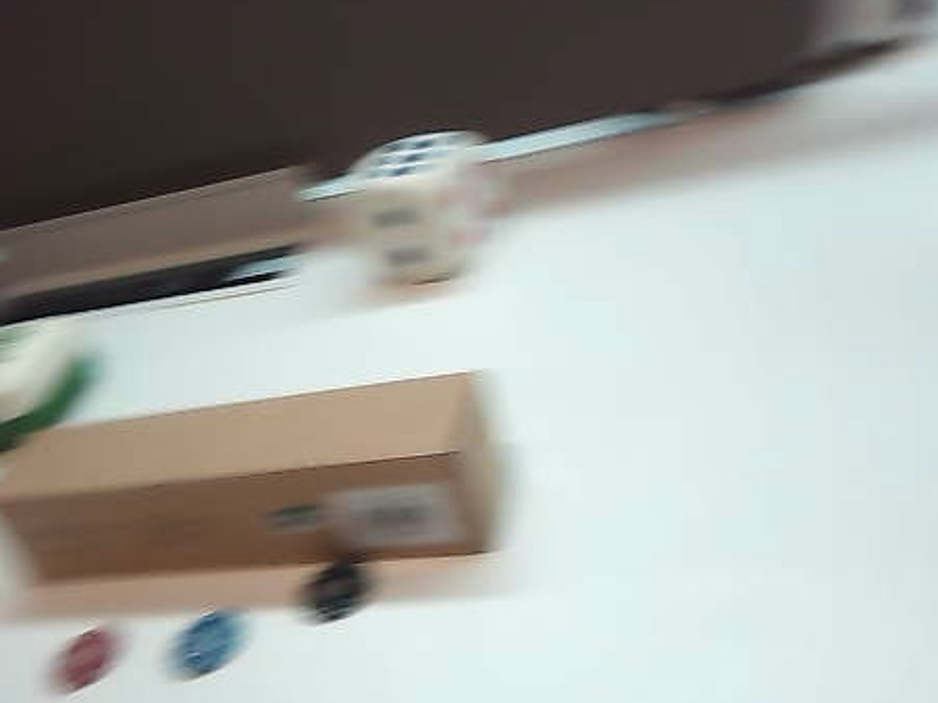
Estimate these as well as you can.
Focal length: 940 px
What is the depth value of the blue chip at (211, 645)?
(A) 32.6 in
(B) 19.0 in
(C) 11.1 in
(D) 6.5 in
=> (B) 19.0 in
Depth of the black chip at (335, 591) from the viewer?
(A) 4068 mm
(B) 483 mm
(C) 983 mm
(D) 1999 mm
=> (B) 483 mm
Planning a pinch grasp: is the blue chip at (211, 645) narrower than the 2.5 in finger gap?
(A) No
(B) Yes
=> (B) Yes
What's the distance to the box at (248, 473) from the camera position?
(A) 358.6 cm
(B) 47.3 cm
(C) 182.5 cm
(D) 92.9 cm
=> (B) 47.3 cm
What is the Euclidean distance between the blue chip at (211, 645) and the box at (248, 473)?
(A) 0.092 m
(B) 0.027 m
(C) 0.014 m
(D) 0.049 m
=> (A) 0.092 m
